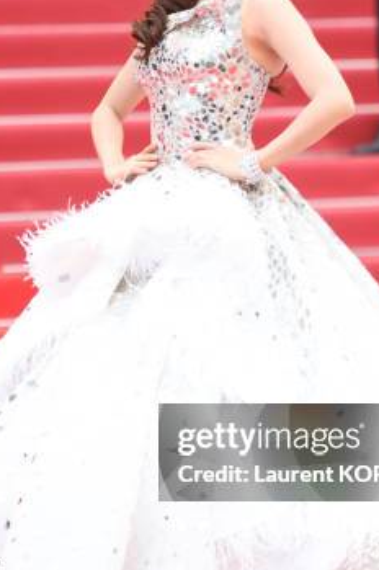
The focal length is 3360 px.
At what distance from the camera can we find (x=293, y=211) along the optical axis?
20.8 ft

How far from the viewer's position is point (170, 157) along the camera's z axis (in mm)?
6435

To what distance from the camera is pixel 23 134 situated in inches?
411

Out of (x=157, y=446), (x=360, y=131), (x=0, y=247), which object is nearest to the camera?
(x=157, y=446)

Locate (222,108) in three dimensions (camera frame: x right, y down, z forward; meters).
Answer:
(0.06, -0.34, 6.39)

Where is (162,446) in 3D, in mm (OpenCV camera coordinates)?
(-44, 265, 5513)

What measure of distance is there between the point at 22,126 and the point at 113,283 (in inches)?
180

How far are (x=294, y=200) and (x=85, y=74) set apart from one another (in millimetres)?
4960

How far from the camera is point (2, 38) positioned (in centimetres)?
1146

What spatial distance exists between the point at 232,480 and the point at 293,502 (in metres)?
0.11

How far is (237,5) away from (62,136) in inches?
162

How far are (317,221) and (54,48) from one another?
5.21m

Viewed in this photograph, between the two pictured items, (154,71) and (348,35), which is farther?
(348,35)

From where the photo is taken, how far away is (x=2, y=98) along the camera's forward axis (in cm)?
1095

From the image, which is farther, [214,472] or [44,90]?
[44,90]

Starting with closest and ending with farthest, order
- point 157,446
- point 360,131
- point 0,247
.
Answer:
point 157,446 < point 0,247 < point 360,131

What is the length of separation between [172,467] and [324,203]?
4.55 m

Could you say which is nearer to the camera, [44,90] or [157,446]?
[157,446]

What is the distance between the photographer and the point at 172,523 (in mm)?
5384

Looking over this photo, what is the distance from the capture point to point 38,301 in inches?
242

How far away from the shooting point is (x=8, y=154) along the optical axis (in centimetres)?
1045

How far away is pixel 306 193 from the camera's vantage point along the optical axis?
10.1 meters

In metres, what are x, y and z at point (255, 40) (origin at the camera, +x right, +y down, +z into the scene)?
(0.13, -0.47, 6.38)
